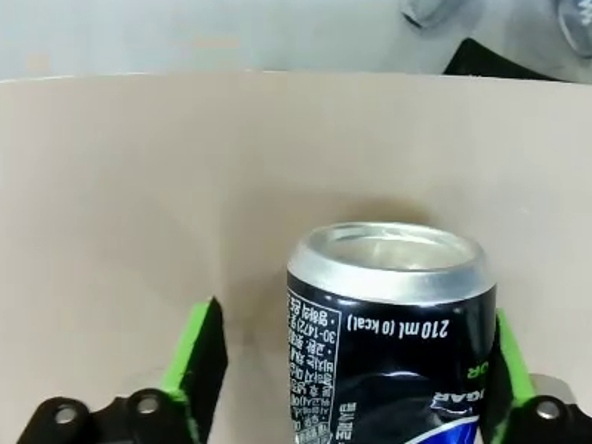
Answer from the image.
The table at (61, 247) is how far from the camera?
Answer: about 0.16 metres
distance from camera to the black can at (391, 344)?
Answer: about 0.11 metres
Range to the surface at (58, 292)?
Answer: about 0.16 metres
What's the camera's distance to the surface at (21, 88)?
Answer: about 0.15 metres
